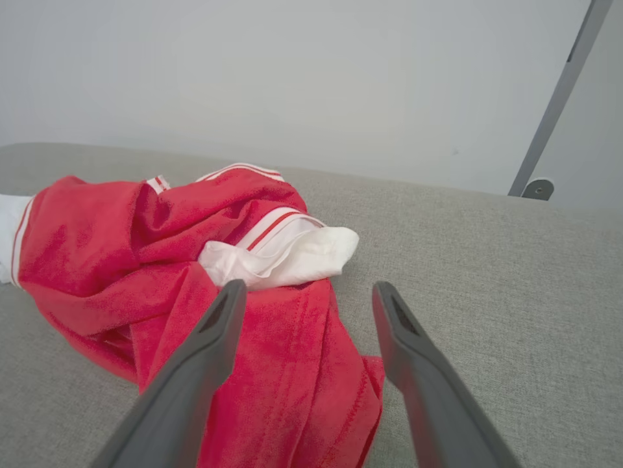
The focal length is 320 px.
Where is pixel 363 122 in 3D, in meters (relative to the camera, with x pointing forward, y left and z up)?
(0.538, -0.084, 0.182)

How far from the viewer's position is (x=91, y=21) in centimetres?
53.7

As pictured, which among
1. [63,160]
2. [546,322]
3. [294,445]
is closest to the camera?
[294,445]

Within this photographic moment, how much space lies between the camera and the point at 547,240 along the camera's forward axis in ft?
0.933

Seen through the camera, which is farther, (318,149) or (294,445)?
(318,149)

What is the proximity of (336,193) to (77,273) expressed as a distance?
247 millimetres

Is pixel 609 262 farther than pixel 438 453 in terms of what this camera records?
Yes

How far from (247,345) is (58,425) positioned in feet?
0.436

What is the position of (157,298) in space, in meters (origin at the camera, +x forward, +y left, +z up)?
(0.169, 0.084, -0.035)

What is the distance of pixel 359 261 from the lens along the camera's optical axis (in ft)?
0.852

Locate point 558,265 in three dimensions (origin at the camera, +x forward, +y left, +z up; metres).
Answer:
(0.258, -0.202, -0.026)

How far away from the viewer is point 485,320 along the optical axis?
216mm

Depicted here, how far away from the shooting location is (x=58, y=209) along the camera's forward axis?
0.186 m

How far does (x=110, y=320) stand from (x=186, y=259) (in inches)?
2.16

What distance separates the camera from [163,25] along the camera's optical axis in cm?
51.9

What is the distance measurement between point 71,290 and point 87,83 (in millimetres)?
626

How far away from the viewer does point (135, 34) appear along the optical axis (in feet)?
1.762

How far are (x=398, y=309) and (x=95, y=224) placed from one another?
0.590ft

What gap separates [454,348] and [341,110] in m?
0.436

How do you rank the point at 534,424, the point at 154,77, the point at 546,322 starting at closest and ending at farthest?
the point at 534,424 < the point at 546,322 < the point at 154,77

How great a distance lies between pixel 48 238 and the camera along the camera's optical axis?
0.573 ft

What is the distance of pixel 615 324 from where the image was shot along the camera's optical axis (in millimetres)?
214

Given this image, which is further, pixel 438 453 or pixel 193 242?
pixel 193 242
